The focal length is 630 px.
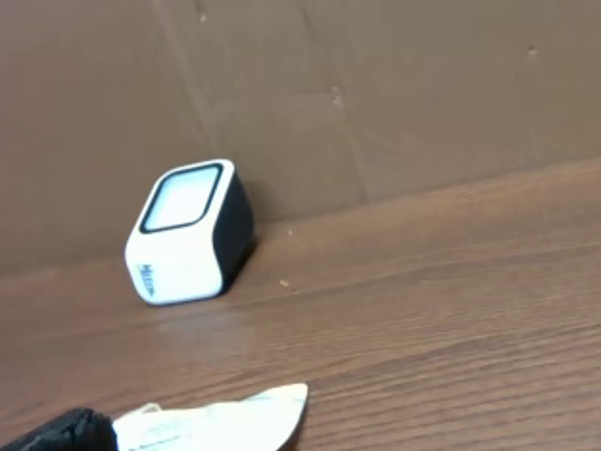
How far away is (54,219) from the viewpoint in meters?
0.794

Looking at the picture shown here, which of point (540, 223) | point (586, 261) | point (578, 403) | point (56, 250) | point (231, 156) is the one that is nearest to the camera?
point (578, 403)

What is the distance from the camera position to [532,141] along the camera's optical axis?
576mm

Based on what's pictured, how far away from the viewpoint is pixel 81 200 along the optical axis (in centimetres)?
76.8

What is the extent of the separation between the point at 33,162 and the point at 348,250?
0.400 m

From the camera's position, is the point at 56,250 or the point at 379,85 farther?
the point at 56,250

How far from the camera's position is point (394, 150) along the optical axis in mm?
623

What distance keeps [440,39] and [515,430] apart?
372 mm

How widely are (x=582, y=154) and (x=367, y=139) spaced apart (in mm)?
213

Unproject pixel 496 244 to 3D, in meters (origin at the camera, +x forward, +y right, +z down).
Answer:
(0.487, 0.158, 0.016)

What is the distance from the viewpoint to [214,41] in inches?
24.69

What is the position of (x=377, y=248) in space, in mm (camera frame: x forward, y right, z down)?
(554, 69, 20)

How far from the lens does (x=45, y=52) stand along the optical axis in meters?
0.689

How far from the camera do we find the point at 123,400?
48.6 centimetres

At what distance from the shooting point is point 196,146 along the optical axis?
2.260 feet

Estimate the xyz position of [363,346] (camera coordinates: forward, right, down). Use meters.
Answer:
(0.432, 0.045, 0.084)

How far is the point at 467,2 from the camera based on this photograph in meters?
0.536

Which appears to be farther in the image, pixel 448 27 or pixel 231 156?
pixel 231 156

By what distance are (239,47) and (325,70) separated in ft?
0.285

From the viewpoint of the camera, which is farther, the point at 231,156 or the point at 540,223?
the point at 231,156

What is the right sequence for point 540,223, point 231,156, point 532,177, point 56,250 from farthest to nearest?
point 56,250, point 231,156, point 532,177, point 540,223

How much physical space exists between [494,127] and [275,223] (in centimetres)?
25.4

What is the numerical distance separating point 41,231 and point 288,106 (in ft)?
1.187
